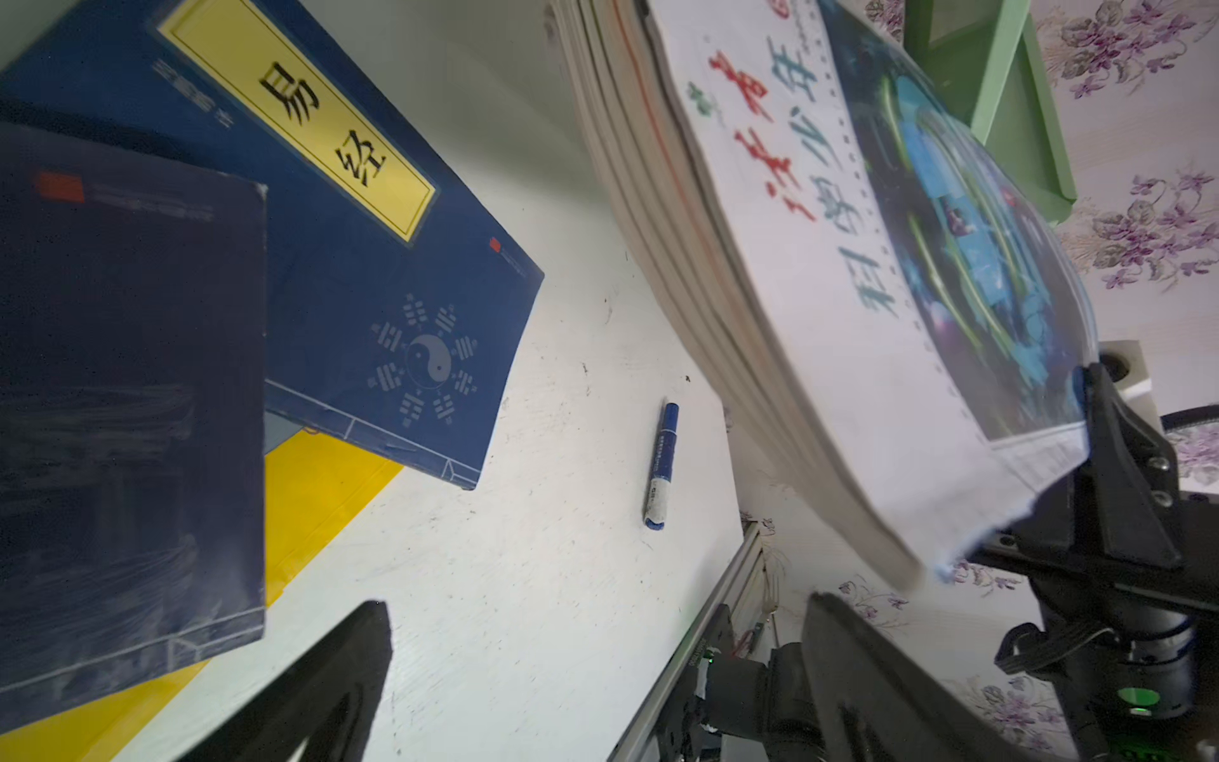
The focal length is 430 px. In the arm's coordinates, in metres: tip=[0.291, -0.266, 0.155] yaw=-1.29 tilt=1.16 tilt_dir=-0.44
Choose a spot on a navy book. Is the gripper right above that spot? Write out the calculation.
Navy book: at (133, 567)
Spot straight below the gripper: (292, 578)
Gap right in the image: about -0.052 m
Gap up in the image: about 0.010 m
Image right, in the arm's axes = (cos(yaw), sin(yaw)) = (cos(-1.29), sin(-1.29)) = (0.277, -0.961)
Image up, in the arm's axes = (-sin(yaw), cos(yaw)) = (0.961, 0.277)
Move = gap right * image right + gap up * image up = -0.052 * (0.277, -0.961) + 0.010 * (0.961, 0.277) = (-0.005, 0.053) m
New position = tip + move = (0.291, -0.266) + (-0.005, 0.053) = (0.286, -0.213) m
Distance to move = sqrt((-0.005)^2 + 0.053^2) = 0.053 m
Lined up (within 0.02 m)? 0.053 >= 0.02, so no
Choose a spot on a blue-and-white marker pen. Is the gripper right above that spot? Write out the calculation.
Blue-and-white marker pen: at (666, 437)
Spot straight below the gripper: (292, 578)
Gap right in the image: about 0.320 m
Gap up in the image: about 0.094 m
Image right, in the arm's axes = (cos(yaw), sin(yaw)) = (cos(-1.29), sin(-1.29)) = (0.277, -0.961)
Image up, in the arm's axes = (-sin(yaw), cos(yaw)) = (0.961, 0.277)
Move = gap right * image right + gap up * image up = 0.320 * (0.277, -0.961) + 0.094 * (0.961, 0.277) = (0.179, -0.281) m
New position = tip + move = (0.291, -0.266) + (0.179, -0.281) = (0.470, -0.547) m
Distance to move = sqrt(0.179^2 + (-0.281)^2) = 0.333 m
Lined up (within 0.02 m)? 0.333 >= 0.02, so no
